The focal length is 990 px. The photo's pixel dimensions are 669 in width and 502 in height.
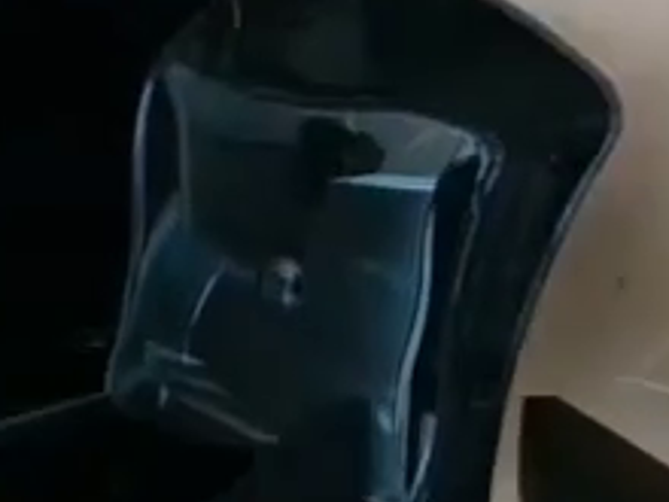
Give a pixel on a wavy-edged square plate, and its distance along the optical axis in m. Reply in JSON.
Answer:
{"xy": [229, 299], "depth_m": 0.124}

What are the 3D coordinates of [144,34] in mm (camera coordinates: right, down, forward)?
(-23, -26, 119)

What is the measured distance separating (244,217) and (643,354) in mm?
51

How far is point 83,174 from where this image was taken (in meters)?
0.125

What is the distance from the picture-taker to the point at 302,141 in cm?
11.7

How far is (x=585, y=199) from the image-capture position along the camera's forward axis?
0.118 meters

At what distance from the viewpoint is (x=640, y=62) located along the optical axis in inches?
4.50

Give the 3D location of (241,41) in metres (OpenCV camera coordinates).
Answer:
(-0.011, -0.024, 0.116)

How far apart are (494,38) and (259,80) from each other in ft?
0.091

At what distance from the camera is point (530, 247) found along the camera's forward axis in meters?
0.111

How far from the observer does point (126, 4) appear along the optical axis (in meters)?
0.118

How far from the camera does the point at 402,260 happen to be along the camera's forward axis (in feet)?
0.380

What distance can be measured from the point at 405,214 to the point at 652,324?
32 mm

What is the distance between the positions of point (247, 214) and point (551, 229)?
37 millimetres

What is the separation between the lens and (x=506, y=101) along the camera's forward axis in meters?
0.109
